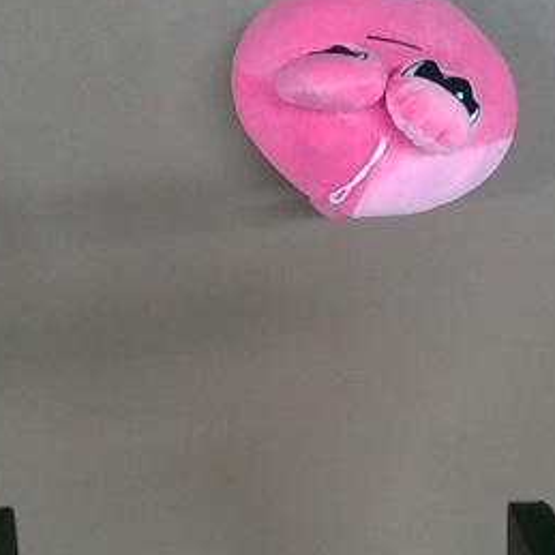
| the plush toy depth from viewpoint | 0.443m. |
| breadth of the plush toy | 0.172m. |
